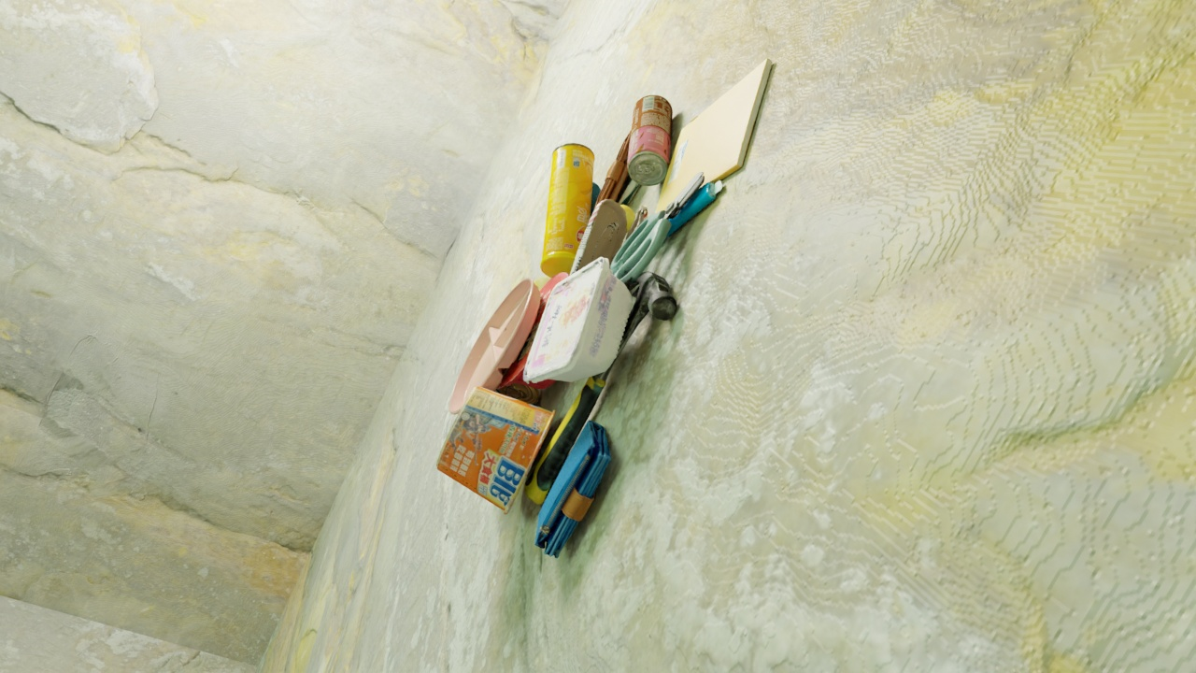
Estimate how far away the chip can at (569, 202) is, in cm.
132.4
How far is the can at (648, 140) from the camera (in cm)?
119.6
